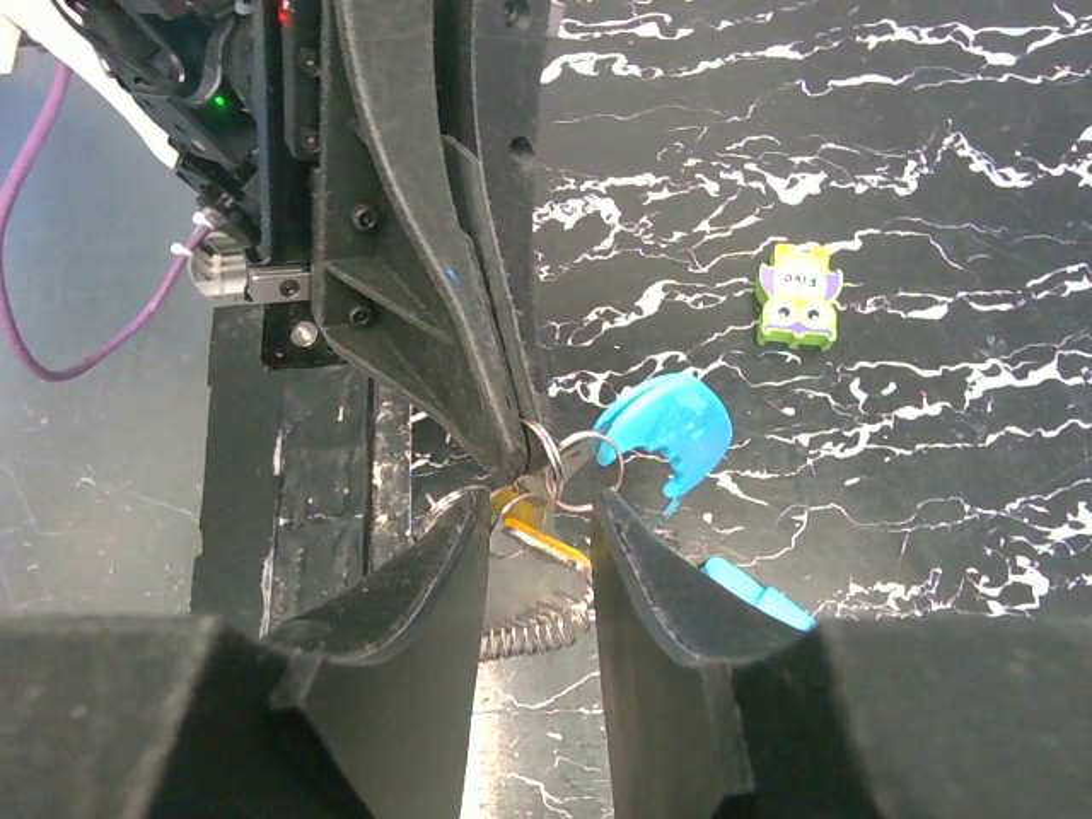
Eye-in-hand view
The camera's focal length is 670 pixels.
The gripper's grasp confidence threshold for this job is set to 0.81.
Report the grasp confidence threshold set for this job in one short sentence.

The grasp confidence threshold is 0.81.

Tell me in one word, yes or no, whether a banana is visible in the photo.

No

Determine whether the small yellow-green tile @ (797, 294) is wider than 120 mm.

no

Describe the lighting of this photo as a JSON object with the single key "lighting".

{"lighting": "bright"}

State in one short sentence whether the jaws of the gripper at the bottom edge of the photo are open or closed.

The gripper is slightly open, with a narrow gap between its jaws.

